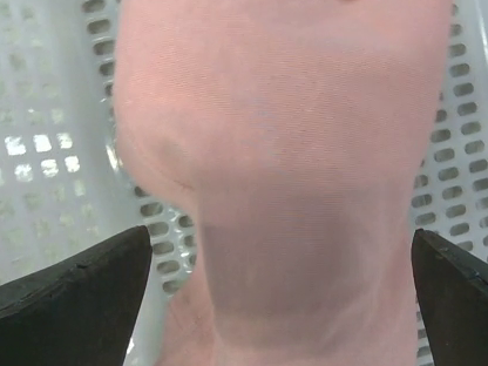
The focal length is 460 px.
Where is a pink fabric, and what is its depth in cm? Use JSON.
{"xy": [277, 89], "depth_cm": 15.3}
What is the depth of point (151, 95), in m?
0.156
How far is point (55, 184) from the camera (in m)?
0.187
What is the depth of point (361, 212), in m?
0.161
